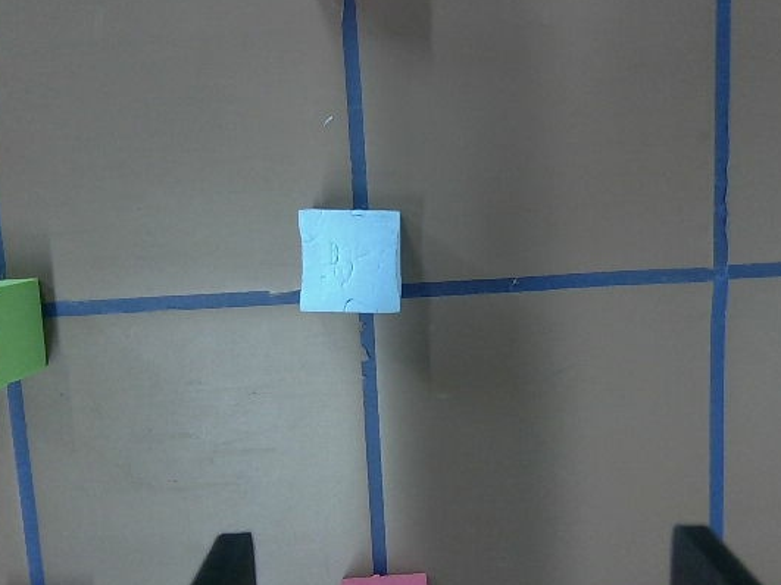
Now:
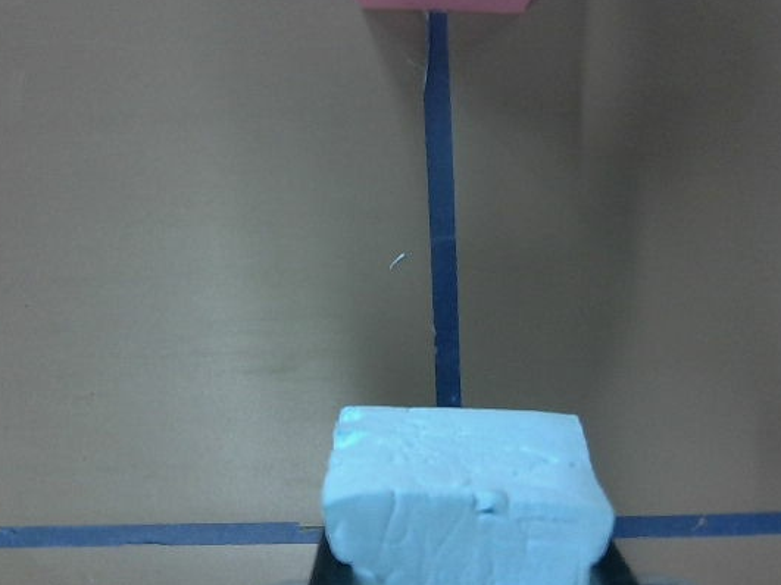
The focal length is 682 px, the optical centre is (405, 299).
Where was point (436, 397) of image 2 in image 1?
[352, 205]
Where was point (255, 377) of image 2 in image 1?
[242, 195]
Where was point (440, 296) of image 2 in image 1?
[354, 143]
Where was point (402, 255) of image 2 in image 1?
[331, 117]
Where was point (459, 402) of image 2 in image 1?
[366, 206]
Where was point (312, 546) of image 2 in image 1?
[278, 306]
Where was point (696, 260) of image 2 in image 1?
[500, 120]
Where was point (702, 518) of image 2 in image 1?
[515, 279]
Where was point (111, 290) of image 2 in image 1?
[153, 141]
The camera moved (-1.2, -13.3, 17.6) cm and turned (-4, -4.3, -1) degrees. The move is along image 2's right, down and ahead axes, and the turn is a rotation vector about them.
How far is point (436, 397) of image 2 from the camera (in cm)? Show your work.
Same point in image 1: (352, 205)
Lens distortion: small
With the camera's turn undone = (352, 205) rotated by (4, 4.3, 1) degrees = (405, 156)
Disparity in y = 156 - 397 = -241 px
Pixels from centre = 156 - 299 = -143 px
Depth = (focal length * move down - pixels from centre * move ahead) / disparity = (682 * (-13.3) - (-143) * 17.6) / (-241) = (-9070.6 - (-2516.8)) / (-241) = -6553.8 / (-241) = 27.2 cm
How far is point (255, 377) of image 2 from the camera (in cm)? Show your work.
Same point in image 1: (242, 195)
Lens distortion: small
With the camera's turn undone = (242, 195) rotated by (4, 4.3, 1) degrees = (296, 145)
Disparity in y = 145 - 377 = -232 px
Pixels from centre = 145 - 299 = -154 px
Depth = (focal length * move down - pixels from centre * move ahead) / disparity = (682 * (-13.3) - (-154) * 17.6) / (-232) = (-9070.6 - (-2710.4)) / (-232) = -6360.2 / (-232) = 27.4 cm
